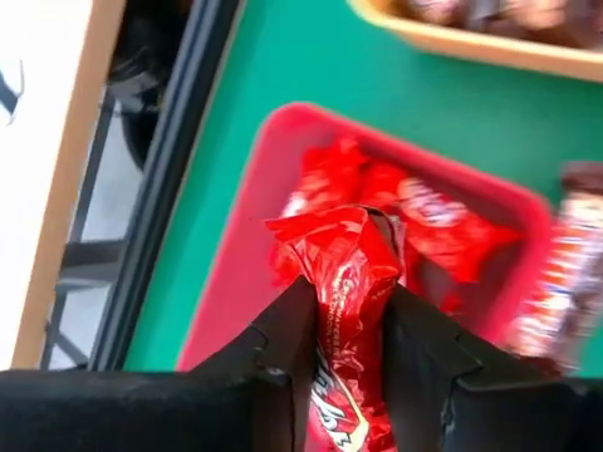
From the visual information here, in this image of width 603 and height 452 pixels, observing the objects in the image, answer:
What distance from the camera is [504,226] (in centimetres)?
18.8

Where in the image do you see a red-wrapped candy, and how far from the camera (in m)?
[348,315], 0.084 m

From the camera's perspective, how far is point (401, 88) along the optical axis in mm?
220

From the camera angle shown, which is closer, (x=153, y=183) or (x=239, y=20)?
(x=239, y=20)

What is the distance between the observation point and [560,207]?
0.186 metres

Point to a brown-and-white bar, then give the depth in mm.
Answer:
[587, 256], 160 mm

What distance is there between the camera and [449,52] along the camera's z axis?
190mm

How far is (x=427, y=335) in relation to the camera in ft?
0.237

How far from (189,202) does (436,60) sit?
187 mm

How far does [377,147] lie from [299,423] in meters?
0.158

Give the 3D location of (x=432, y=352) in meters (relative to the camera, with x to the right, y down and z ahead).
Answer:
(0.021, 0.021, 0.066)

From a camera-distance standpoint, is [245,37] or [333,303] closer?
[333,303]

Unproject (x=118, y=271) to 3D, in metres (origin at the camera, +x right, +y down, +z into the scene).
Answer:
(-0.144, 0.036, 0.318)

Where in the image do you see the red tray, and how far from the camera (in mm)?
(238, 252), 207 mm

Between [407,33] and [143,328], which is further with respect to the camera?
[143,328]

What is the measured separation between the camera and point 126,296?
1.038 feet

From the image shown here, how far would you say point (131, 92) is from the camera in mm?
822

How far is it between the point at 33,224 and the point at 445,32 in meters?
0.365

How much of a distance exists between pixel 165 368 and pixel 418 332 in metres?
0.288

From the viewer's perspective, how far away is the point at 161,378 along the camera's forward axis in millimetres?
37
